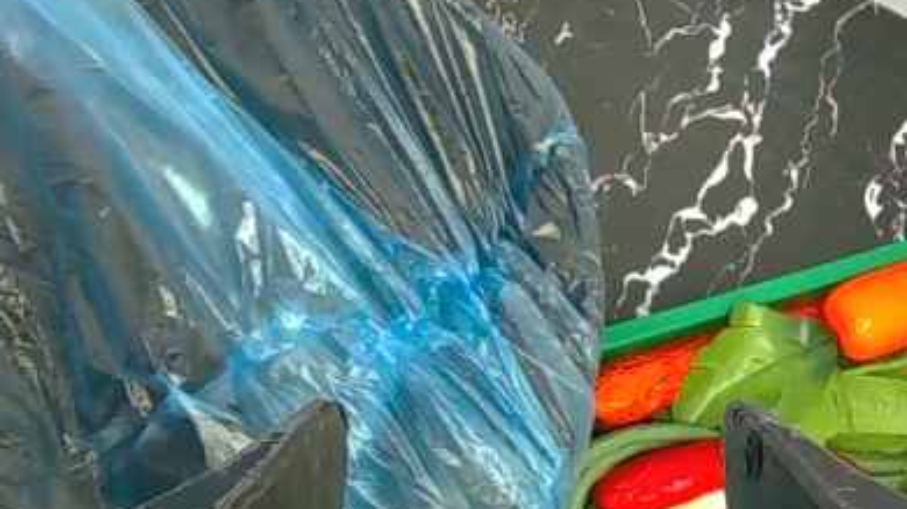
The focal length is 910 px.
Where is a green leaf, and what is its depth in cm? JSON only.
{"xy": [768, 359], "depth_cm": 48.9}
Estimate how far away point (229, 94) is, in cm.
25.3
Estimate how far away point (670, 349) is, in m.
0.495
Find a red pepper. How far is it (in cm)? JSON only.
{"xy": [661, 479], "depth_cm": 46.6}
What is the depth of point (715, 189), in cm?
57.3
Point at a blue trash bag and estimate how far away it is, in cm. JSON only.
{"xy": [163, 170], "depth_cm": 24.3}
